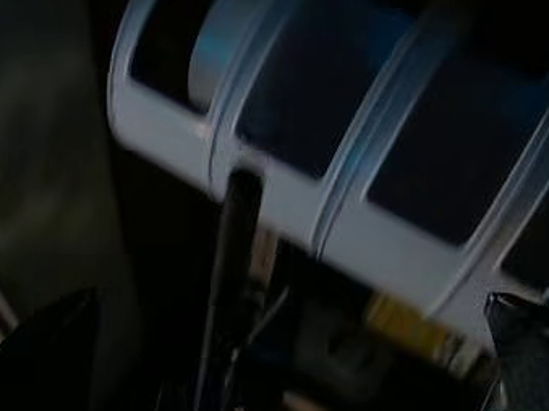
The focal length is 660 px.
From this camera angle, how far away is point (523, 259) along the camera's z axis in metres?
0.43

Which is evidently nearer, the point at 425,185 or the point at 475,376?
the point at 425,185

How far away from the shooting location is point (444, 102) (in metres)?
0.45

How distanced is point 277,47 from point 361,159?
0.341 ft

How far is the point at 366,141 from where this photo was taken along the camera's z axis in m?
0.45

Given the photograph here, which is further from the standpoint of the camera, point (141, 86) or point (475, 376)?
point (475, 376)

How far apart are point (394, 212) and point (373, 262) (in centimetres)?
5.6

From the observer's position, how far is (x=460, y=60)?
463 millimetres

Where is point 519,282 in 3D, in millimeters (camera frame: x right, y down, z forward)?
(164, 51, 435)

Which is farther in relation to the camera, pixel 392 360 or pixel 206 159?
pixel 392 360

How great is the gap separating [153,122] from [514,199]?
0.28 m

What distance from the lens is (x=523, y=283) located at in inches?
17.07

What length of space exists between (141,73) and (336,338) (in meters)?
0.45

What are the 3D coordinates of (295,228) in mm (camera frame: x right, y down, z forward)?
(17, 17, 515)

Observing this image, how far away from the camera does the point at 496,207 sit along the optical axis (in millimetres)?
429

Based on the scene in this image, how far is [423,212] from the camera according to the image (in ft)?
1.48

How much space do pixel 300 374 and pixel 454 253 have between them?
16.01 inches

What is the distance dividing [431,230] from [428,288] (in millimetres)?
54

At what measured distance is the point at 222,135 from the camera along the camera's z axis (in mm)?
483

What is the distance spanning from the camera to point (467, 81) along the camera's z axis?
459mm

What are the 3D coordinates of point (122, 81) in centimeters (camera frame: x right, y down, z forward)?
(-12.4, -10.2, 51.5)
